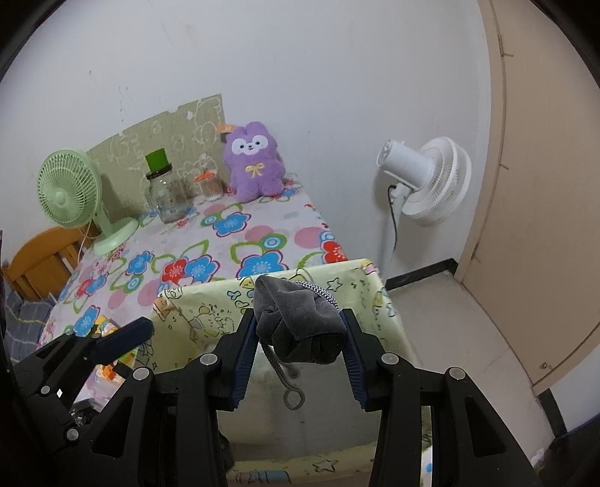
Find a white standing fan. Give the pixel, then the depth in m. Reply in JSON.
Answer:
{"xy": [428, 180], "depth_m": 0.540}

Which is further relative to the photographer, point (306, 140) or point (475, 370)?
point (475, 370)

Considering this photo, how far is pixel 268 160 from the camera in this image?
0.52 meters

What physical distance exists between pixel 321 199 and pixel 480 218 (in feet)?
2.67

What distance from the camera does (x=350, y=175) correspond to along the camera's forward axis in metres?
0.71

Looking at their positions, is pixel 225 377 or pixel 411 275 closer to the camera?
pixel 225 377

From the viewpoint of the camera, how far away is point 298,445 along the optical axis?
0.15 metres

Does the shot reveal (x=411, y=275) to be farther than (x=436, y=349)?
Yes

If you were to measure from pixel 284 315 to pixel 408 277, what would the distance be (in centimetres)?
120.7

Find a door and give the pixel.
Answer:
[544, 187]

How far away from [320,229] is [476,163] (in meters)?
0.90

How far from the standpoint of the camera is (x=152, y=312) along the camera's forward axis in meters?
0.17

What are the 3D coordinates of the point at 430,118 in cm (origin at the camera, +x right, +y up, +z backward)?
(47.0, 49.3, -61.2)

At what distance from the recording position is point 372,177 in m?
0.73

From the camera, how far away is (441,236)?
99.2 cm

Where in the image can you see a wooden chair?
(41,259)

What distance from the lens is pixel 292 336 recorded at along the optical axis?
0.317ft

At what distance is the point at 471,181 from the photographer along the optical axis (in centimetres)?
79.1

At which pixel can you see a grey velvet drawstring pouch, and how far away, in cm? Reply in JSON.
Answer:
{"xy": [300, 326], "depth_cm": 9.5}

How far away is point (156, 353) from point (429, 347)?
3.579 ft

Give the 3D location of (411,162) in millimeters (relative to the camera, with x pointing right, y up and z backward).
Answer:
(301, 250, -526)
